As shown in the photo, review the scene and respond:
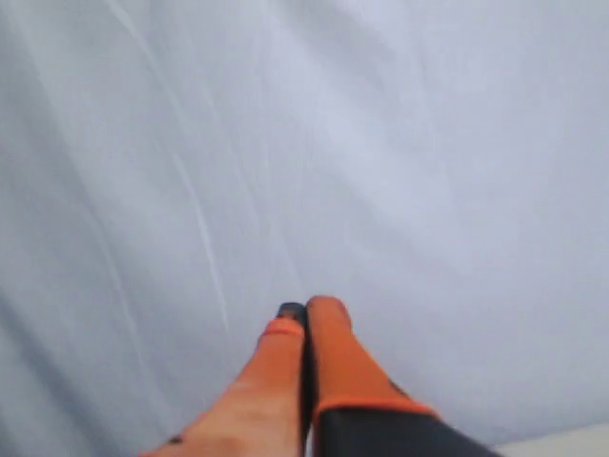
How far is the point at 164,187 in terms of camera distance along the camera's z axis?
1.703ft

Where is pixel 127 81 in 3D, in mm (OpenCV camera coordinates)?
(-181, -132, 489)

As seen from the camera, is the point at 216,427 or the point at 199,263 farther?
the point at 199,263

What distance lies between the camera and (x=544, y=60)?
42.1 cm

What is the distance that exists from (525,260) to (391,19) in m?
0.279

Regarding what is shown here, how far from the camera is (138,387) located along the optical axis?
0.572 meters

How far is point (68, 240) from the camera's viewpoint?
0.532 meters

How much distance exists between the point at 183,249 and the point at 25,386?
10.83 inches

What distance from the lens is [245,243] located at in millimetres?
521

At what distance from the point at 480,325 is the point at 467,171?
178 millimetres

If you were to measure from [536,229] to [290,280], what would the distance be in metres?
0.261

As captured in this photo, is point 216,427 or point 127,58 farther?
point 127,58

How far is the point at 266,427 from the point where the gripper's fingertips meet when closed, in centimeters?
5.4

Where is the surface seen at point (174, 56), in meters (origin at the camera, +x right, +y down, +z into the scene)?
(-0.128, -0.151, 0.469)

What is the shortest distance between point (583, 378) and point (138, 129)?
22.32 inches

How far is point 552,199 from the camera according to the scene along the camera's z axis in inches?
18.25

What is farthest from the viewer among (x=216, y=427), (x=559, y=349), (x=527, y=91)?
(x=559, y=349)

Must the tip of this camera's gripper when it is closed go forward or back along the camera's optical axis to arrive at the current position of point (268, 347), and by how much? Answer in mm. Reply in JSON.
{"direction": "back", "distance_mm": 28}

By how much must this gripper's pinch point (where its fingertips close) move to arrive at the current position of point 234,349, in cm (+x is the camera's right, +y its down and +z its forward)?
(-8.0, 13.3, 43.0)

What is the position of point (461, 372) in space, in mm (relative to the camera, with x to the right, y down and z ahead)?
(185, 192, 555)

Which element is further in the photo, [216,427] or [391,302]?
[391,302]

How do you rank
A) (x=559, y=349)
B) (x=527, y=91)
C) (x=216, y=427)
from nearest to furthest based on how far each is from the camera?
1. (x=216, y=427)
2. (x=527, y=91)
3. (x=559, y=349)

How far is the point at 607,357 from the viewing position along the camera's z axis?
51.8cm

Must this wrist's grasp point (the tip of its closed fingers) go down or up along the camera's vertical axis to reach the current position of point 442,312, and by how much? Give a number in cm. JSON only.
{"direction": "down", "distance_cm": 8.4}

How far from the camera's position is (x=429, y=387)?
22.45 inches

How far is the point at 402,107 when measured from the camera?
0.452 meters

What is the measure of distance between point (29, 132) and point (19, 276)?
0.168 metres
